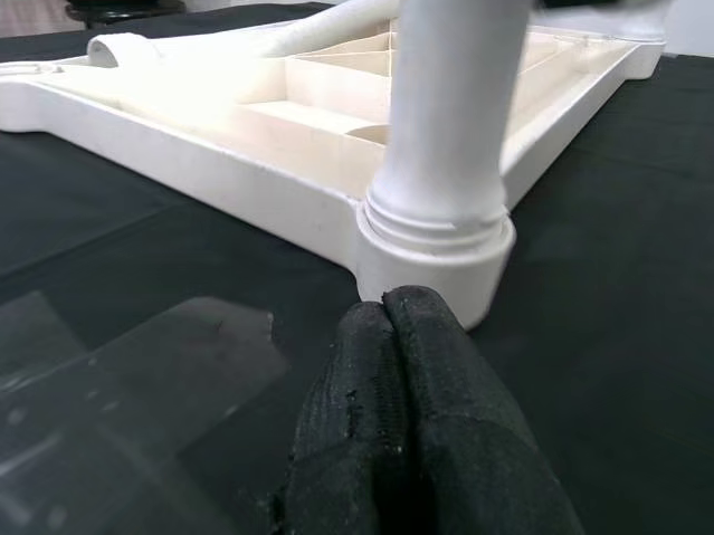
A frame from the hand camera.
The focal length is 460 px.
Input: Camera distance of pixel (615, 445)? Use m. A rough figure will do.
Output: 0.12
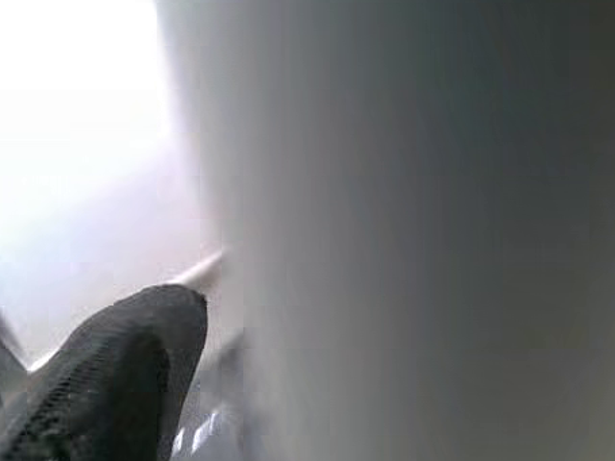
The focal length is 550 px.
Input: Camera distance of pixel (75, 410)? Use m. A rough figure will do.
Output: 0.07
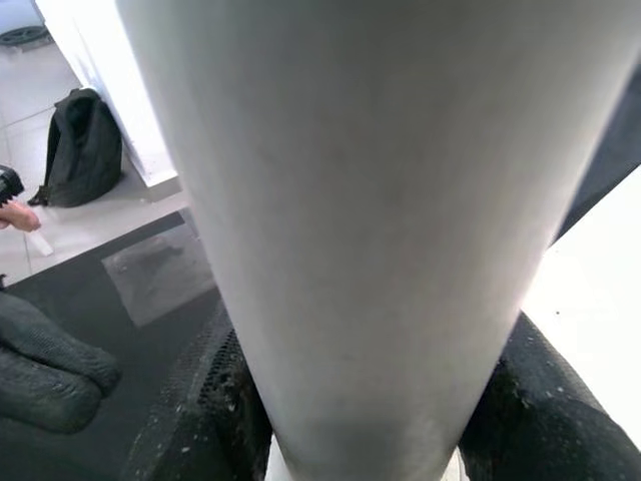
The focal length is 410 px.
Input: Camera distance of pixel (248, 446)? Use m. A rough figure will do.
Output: 0.06
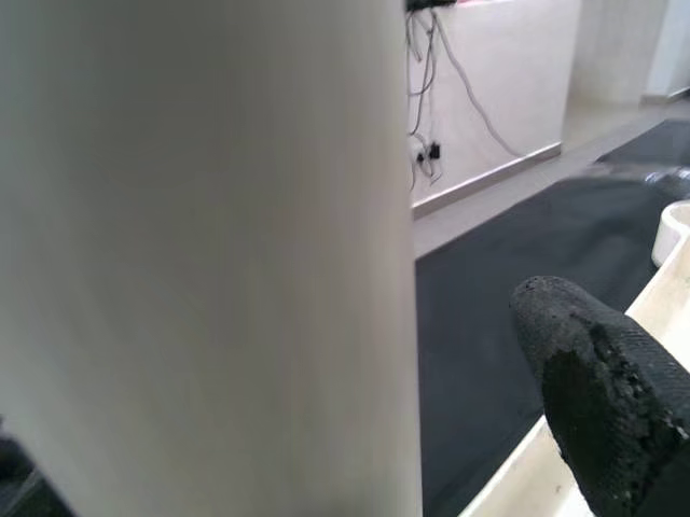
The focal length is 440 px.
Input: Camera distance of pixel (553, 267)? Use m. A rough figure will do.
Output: 0.31
